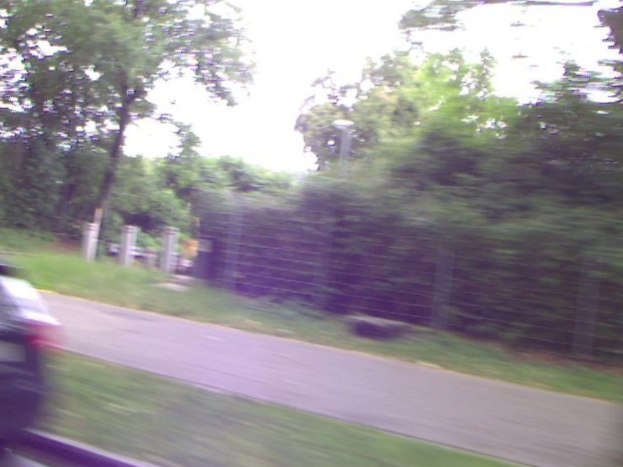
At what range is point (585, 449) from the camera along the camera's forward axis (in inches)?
318

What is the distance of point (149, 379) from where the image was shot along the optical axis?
8.62m

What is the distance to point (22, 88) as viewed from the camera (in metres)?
31.7

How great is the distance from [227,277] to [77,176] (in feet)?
50.6

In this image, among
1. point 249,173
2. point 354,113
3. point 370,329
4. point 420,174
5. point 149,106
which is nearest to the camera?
point 370,329

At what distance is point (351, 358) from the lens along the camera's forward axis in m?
11.8

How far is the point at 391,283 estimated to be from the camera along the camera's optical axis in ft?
54.1

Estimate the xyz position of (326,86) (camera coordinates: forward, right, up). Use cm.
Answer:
(5171, 84, 878)

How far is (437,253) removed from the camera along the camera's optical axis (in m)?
15.5

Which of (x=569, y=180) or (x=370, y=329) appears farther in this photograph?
(x=569, y=180)

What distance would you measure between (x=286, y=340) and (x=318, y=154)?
3275cm

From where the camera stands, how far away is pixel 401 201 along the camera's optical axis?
17.2 m

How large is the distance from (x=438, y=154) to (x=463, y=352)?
231 inches

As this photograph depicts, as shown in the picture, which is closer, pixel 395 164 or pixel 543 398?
pixel 543 398

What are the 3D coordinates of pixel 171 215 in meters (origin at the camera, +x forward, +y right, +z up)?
(36.22, -6.21, 0.77)

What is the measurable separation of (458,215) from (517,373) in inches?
189

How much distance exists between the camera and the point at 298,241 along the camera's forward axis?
1683 centimetres

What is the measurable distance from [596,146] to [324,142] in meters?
34.7

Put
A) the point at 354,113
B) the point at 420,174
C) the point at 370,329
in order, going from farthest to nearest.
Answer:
the point at 354,113 > the point at 420,174 > the point at 370,329

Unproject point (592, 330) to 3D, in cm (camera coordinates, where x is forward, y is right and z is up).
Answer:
(1427, 469, -158)

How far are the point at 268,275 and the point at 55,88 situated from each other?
1687cm

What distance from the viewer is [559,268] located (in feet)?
47.7
